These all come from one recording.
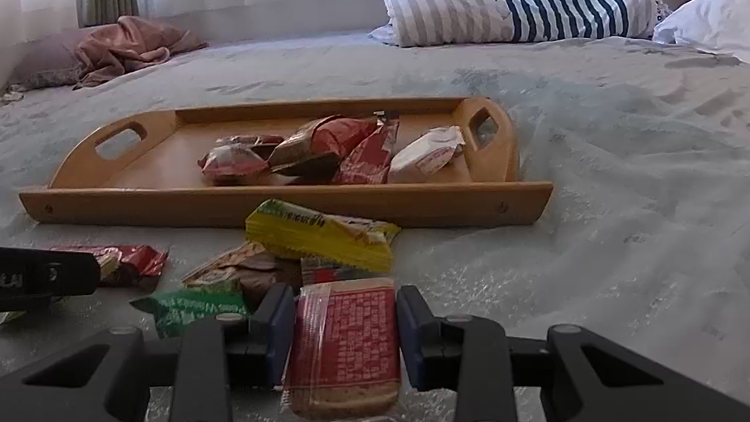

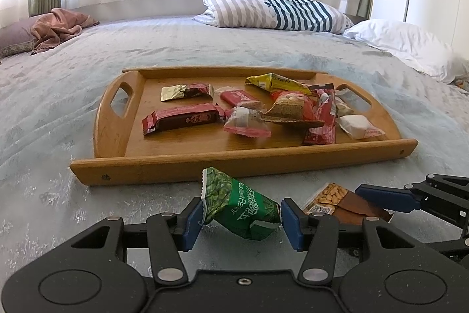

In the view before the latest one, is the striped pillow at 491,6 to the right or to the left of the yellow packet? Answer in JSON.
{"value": "right"}
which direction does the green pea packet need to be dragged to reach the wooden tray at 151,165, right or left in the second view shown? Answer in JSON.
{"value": "left"}
